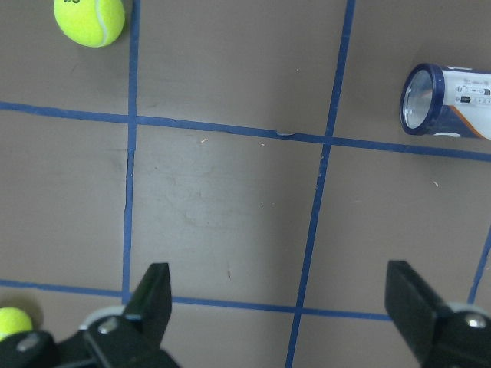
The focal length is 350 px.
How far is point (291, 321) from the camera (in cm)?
45.7
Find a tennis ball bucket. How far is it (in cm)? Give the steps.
Location: (446, 100)
Edges: (444, 134), (448, 66)
Span in pixels = √((448 - 444)² + (134 - 66)²) = 68 px
Actual span ≈ 7.1 cm
Depth = focal length · actual span / span in pixels = 350 · 7.1 / 68 = 36.5 cm
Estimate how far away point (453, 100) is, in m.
0.361
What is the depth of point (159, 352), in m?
0.087
